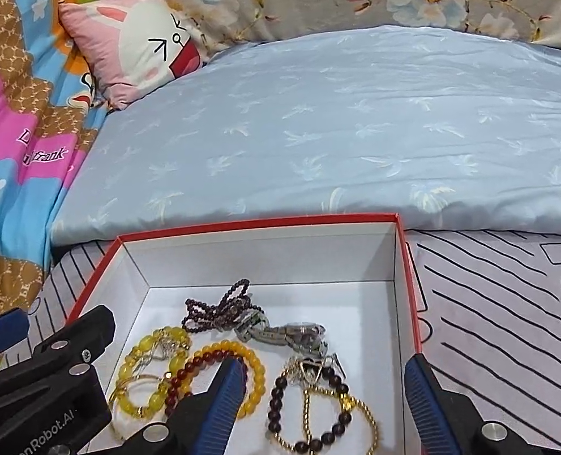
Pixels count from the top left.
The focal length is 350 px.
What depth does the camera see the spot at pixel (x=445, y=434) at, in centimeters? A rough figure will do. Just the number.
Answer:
7
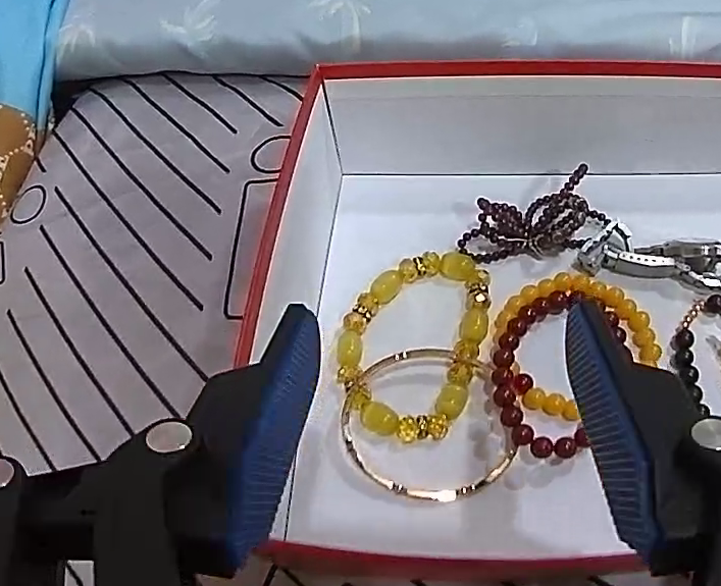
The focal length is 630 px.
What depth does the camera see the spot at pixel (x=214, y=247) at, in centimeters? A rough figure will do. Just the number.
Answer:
28
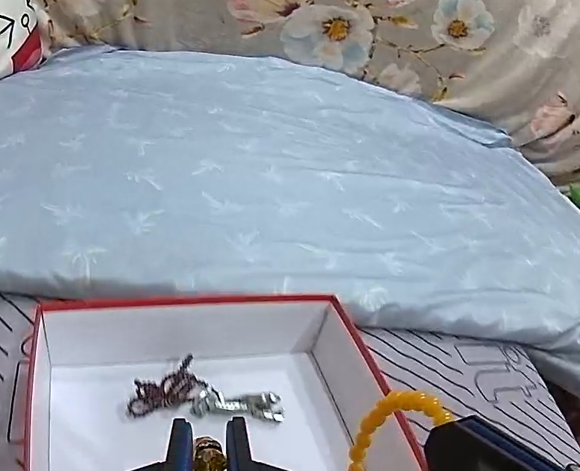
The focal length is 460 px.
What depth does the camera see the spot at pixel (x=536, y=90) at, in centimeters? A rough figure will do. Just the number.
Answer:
108
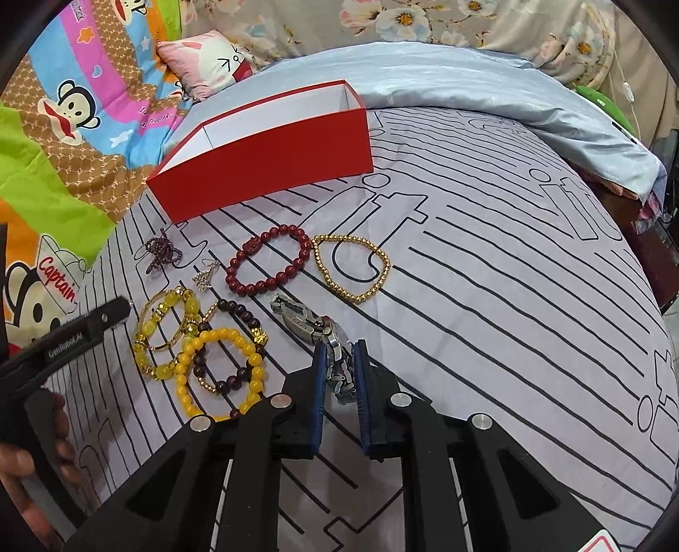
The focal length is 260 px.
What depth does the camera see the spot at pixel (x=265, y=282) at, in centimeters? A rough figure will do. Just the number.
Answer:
17
